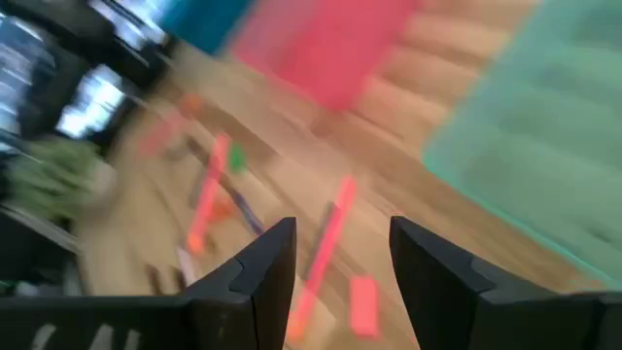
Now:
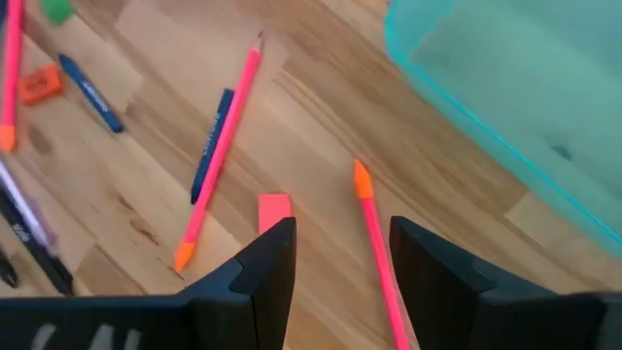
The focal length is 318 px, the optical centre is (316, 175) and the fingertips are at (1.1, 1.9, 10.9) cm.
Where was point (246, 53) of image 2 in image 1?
[345, 182]
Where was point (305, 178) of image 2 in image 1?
[385, 265]
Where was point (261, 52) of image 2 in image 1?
[355, 181]
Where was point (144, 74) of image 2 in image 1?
[281, 199]
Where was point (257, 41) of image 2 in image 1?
[351, 174]
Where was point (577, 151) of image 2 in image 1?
[613, 235]
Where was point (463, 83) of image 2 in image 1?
[498, 190]
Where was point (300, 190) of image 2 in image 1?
[382, 274]
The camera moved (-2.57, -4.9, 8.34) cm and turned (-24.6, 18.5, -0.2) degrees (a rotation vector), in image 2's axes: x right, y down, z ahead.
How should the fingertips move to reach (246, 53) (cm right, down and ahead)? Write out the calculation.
In image 1: (345, 182)
Lens distortion: small
With the camera's turn undone = (345, 182) rotated by (24.6, -18.5, 0.2) degrees = (237, 35)
Parallax in y = 35 − 53 = -18 px
Pixels from centre = 35 − 175 = -140 px
Depth = (focal length × move down − pixels from centre × move ahead) ÷ parallax = (318 × (-4.9) − (-140) × 8.34) ÷ (-18) = (-1558.2 − (-1167.6)) ÷ (-18) = -390.6 ÷ (-18) = 21.7 cm
Right of the camera = (x − centre x) × depth ÷ focal length = (246 − 316) × 21.7 ÷ 318 = -4.8 cm
Down from the camera = (y − centre y) × depth ÷ focal length = (53 − 175) × 21.7 ÷ 318 = -8.3 cm
From the fingertips = (right, down, depth) − fingertips = (-4.8, -8.3, 21.7) − (1.1, 1.9, 10.9) = (-5.9, -10.2, 10.8) cm
Between the fingers? no
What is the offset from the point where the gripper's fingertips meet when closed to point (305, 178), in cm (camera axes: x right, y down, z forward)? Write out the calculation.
In image 1: (385, 265)
Lens distortion: small
With the camera's turn undone = (385, 265) rotated by (24.6, -18.5, 0.2) degrees = (279, 124)
Parallax in y = 124 − 178 = -54 px
Pixels from centre = 124 − 175 = -51 px
Depth = (focal length × move down − pixels from centre × move ahead) ÷ parallax = (318 × (-4.9) − (-51) × 8.34) ÷ (-54) = (-1558.2 − (-425.34)) ÷ (-54) = -1132.86 ÷ (-54) = 21.0 cm
Right of the camera = (x − centre x) × depth ÷ focal length = (305 − 316) × 21.0 ÷ 318 = -0.7 cm
Down from the camera = (y − centre y) × depth ÷ focal length = (178 − 175) × 21.0 ÷ 318 = 0.2 cm
From the fingertips = (right, down, depth) − fingertips = (-0.7, 0.2, 21.0) − (1.1, 1.9, 10.9) = (-1.8, -1.7, 10.1) cm
Between the fingers? no
